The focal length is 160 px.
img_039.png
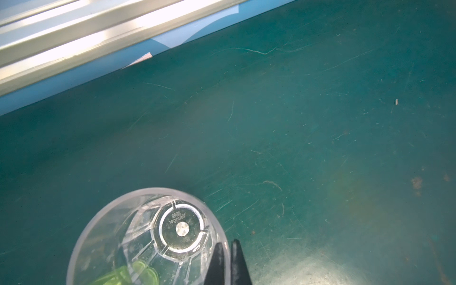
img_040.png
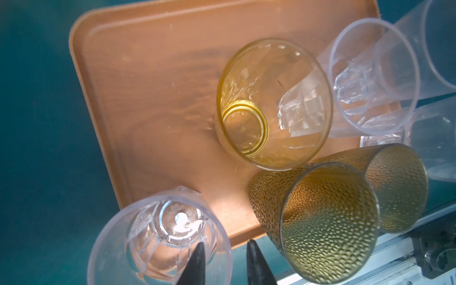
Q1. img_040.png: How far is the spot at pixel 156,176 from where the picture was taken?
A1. 18.0 cm

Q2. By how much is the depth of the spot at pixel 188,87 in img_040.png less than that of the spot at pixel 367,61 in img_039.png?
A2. 4.1 cm

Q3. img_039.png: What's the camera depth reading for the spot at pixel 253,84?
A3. 21.1 cm

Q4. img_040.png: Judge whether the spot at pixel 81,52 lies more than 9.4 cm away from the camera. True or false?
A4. True

